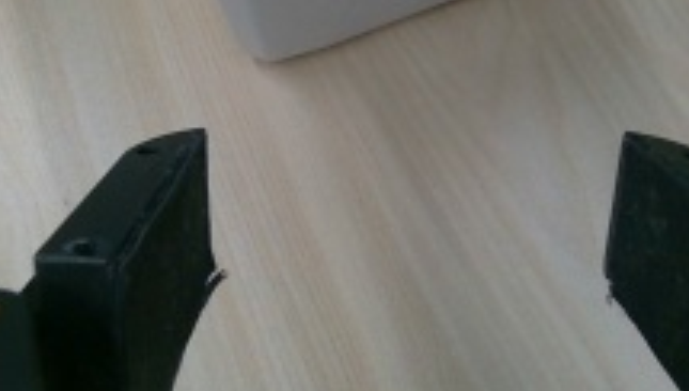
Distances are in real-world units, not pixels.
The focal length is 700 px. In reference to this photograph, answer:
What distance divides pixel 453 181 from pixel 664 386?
0.280 feet

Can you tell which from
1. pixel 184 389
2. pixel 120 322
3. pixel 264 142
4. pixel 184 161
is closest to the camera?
pixel 120 322

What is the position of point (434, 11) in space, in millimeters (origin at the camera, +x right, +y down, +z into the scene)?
(32, -66, 244)

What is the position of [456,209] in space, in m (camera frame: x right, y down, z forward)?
(0.036, 0.004, 0.224)

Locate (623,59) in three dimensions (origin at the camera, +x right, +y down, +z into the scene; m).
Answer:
(0.096, -0.047, 0.236)

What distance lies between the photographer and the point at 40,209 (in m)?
0.23

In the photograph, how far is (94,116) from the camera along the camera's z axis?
0.24m

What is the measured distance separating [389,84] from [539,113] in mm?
51

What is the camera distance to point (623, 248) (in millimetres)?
99

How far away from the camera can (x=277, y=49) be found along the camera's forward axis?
0.22 meters

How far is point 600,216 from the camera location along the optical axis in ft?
0.73

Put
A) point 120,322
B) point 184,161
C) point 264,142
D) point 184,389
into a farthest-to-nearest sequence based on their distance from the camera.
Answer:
point 264,142, point 184,389, point 184,161, point 120,322

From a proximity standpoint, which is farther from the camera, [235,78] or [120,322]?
[235,78]

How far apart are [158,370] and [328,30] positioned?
16.2 centimetres

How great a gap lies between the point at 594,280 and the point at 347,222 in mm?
78

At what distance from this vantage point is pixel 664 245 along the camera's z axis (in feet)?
0.29

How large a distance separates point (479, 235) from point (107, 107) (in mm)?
132

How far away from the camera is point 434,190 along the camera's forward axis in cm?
22.6

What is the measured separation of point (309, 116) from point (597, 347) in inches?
4.51

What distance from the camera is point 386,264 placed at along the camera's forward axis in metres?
0.22

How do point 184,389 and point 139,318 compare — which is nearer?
point 139,318

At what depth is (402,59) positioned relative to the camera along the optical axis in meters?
0.24
